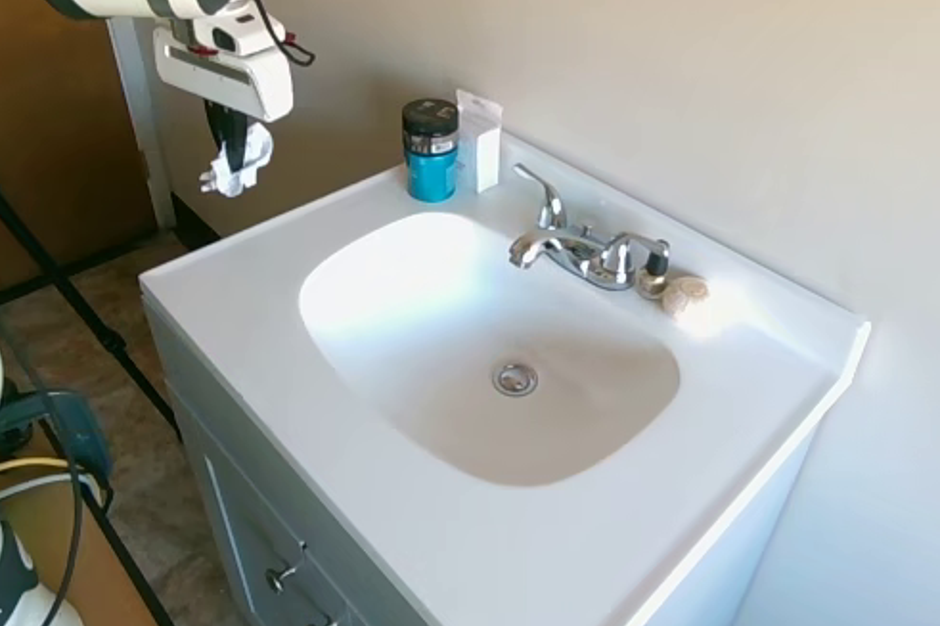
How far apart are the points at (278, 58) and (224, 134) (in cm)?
14.0
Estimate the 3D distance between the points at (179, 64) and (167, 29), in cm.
4.0
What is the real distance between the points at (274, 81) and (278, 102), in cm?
2.4
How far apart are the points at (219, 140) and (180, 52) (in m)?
0.111
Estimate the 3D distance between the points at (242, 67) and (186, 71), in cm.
11.9
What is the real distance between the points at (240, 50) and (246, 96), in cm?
6.6
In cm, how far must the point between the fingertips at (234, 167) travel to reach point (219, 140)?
4.2
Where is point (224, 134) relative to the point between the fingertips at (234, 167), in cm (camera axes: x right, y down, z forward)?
0.1, -3.7, -3.8
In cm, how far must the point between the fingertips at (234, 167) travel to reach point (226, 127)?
6.6
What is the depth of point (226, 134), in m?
0.910
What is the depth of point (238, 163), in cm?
94.0
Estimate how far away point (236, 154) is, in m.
0.928
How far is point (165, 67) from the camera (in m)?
0.909
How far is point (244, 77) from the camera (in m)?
0.835
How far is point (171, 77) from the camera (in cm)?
91.1
